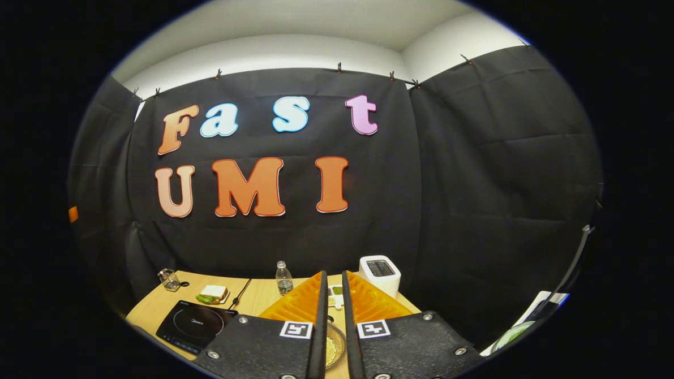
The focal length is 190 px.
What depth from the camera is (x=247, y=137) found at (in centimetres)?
76.5

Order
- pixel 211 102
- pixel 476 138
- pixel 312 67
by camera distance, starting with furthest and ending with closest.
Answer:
pixel 312 67
pixel 211 102
pixel 476 138

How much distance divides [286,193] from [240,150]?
0.33 metres

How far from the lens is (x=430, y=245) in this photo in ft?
2.79

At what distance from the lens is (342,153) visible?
87.5 cm

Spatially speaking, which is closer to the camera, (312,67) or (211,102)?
(211,102)

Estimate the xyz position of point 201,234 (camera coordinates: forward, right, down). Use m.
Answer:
(0.721, -0.693, 0.260)

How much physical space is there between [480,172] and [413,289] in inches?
33.11

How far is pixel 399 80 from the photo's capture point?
982 millimetres

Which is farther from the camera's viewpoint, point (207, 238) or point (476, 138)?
point (207, 238)

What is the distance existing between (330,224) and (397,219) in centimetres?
37.0

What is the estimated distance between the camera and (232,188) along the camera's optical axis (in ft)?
2.46

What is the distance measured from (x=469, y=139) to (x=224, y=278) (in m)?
1.41

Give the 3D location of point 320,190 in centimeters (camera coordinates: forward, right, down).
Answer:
(85.3, -7.9, 0.5)

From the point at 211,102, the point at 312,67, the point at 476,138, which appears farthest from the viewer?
the point at 312,67

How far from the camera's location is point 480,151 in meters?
0.61

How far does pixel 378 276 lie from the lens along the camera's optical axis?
1.699ft

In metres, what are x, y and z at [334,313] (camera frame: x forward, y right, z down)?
(0.506, -0.005, 0.496)

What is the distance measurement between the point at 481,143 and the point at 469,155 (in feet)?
0.30

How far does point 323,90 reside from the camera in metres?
0.85

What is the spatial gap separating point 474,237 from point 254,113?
1.24 meters

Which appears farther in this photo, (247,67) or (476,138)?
(247,67)

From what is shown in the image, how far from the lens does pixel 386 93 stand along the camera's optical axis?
959 mm
